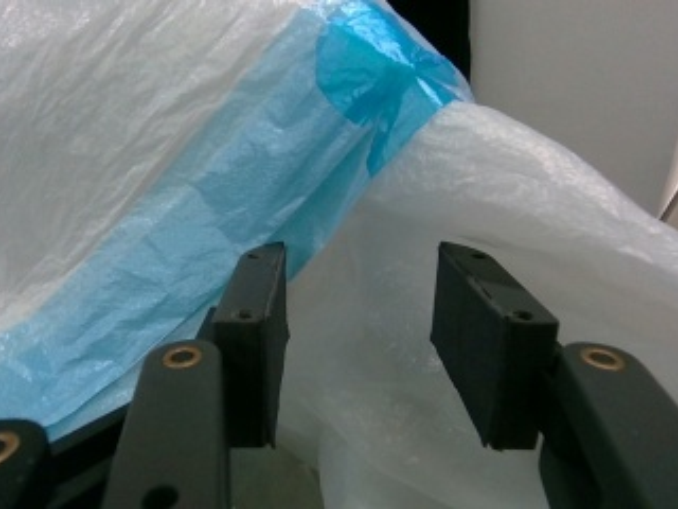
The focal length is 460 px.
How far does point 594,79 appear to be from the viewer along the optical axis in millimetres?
1577

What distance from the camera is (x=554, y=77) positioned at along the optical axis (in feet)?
5.411

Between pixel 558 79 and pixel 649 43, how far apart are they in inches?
10.69

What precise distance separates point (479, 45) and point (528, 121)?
0.343 meters

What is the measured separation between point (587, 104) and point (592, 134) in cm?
10.5

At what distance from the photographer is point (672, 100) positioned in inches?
57.92

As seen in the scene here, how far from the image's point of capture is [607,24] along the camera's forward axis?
1486 millimetres

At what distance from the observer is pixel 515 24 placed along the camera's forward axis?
164.6 cm

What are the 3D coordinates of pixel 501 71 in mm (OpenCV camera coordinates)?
(609, -690, 1751)

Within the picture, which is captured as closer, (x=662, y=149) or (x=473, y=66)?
(x=662, y=149)

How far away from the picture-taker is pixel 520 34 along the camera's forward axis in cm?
165.3

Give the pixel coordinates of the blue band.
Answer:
(191,244)

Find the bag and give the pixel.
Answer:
[32,149]

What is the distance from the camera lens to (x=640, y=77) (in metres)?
1.495

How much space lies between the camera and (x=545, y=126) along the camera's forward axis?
1740mm

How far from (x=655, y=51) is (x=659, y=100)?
0.490 ft

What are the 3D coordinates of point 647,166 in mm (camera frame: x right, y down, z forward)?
(1045, -298, 1594)
